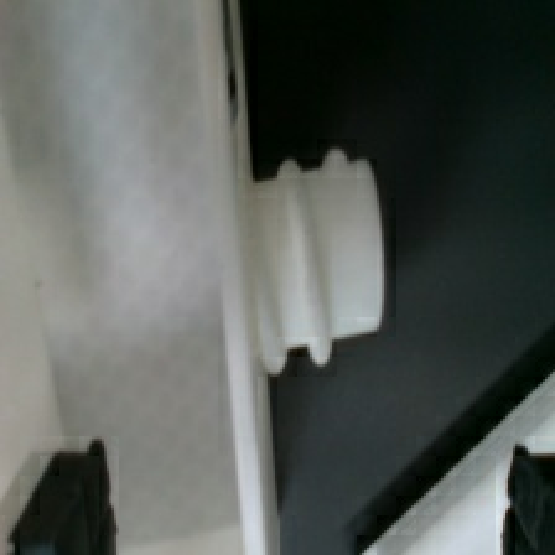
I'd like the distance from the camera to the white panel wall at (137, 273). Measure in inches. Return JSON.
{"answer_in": 4.4}
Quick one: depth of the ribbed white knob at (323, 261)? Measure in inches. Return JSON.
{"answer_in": 2.9}
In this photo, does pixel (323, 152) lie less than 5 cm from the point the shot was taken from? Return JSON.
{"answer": false}
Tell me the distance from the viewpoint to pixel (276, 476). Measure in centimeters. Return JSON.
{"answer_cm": 12.8}
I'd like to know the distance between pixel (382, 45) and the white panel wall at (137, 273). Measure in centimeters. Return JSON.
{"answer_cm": 7.6}
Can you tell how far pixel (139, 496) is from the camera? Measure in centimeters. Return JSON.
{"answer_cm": 12.5}
